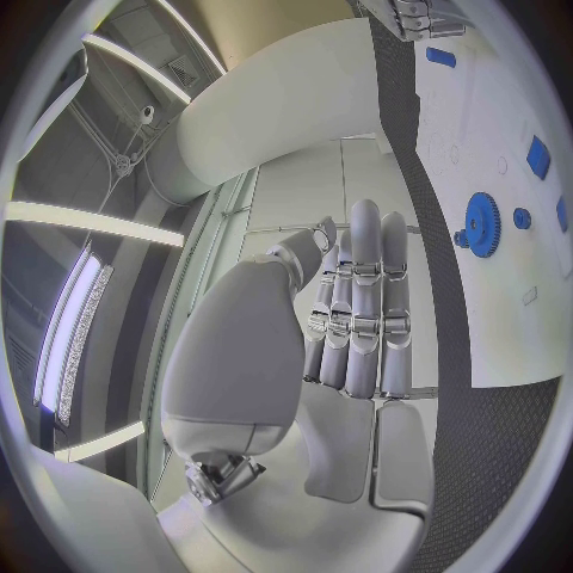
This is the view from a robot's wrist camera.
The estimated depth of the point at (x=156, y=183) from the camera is 51.7 inches.
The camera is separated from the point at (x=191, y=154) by 43.7 inches.
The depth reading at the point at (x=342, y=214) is 42.0 inches.
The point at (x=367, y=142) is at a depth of 45.0 inches.
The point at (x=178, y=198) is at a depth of 59.6 inches.
